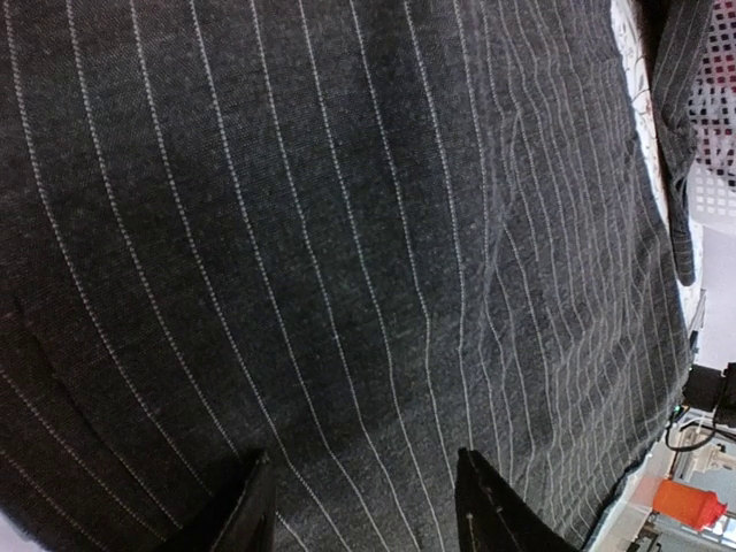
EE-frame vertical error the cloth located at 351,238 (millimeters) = up: 52
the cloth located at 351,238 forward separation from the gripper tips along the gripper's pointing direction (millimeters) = 31
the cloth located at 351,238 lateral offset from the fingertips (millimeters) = left: 4
